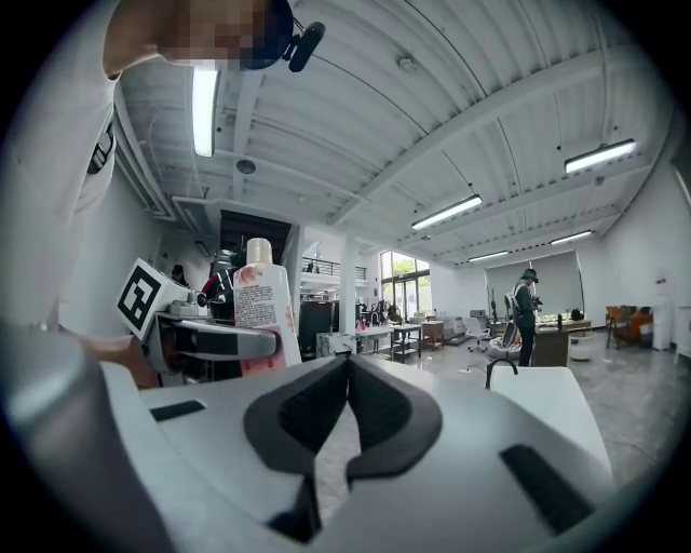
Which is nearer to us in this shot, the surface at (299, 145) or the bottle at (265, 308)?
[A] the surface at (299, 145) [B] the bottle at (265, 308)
[B] the bottle at (265, 308)
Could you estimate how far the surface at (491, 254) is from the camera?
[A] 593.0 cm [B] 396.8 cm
[B] 396.8 cm
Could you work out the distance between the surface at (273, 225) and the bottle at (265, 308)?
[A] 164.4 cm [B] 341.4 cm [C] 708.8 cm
[B] 341.4 cm
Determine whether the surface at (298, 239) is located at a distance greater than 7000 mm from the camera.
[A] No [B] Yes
[A] No
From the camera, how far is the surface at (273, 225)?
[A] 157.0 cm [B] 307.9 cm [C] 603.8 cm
[B] 307.9 cm
